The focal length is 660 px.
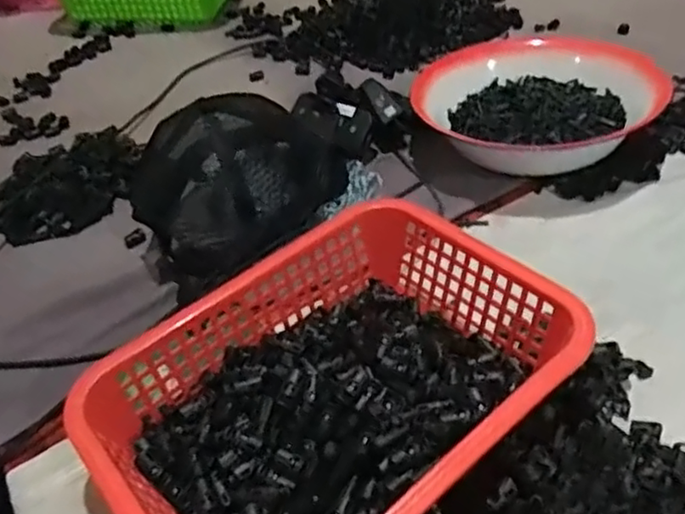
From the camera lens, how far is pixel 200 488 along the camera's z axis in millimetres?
410

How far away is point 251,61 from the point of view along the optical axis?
0.919 meters

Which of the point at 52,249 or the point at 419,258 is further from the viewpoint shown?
the point at 52,249

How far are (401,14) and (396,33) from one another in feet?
0.111

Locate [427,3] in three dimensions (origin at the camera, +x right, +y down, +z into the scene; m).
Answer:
(0.120, -0.355, 0.930)

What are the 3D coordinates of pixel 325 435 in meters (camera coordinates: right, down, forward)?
(-0.011, 0.119, 0.434)

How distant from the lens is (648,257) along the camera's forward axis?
58.5cm

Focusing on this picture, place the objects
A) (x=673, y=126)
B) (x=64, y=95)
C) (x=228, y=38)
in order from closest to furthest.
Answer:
1. (x=673, y=126)
2. (x=64, y=95)
3. (x=228, y=38)

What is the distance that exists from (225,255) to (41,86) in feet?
1.658

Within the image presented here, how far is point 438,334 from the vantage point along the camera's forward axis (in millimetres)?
498

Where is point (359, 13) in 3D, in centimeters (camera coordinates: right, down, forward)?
(2.3, -34.8, 94.8)

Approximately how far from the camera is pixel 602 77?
740 millimetres

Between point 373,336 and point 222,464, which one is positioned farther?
point 373,336

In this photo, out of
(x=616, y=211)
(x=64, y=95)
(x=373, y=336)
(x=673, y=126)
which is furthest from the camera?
(x=64, y=95)

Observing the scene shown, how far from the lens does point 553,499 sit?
1.240 feet

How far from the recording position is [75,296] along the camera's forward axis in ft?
1.922

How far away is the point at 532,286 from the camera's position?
45.5cm

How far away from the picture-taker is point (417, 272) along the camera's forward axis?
53.7 centimetres

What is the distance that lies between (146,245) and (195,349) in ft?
0.687

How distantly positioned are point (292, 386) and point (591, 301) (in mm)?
266

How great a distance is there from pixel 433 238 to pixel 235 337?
17.1 centimetres

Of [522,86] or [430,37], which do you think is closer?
[522,86]

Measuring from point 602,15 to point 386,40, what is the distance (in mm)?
335
